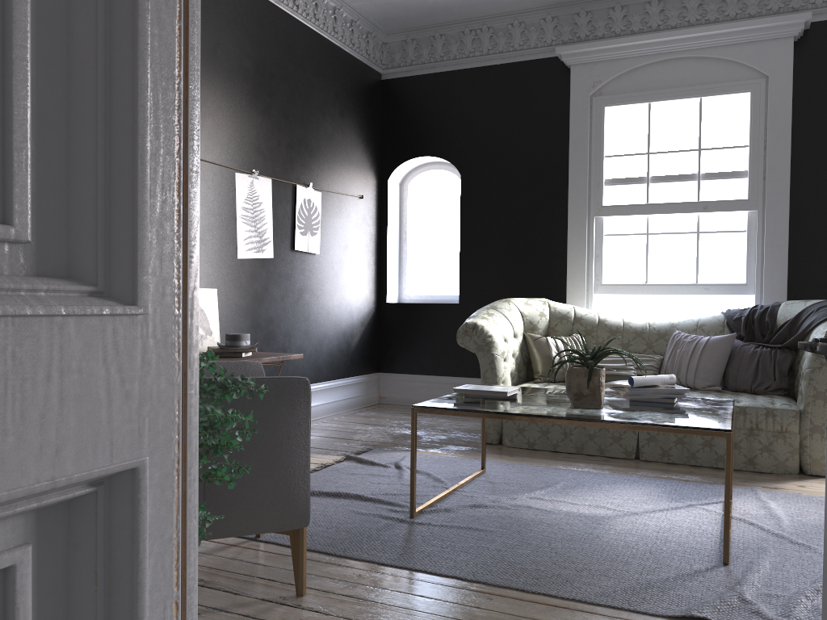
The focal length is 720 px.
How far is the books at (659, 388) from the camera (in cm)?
382.2
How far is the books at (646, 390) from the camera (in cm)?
382.7
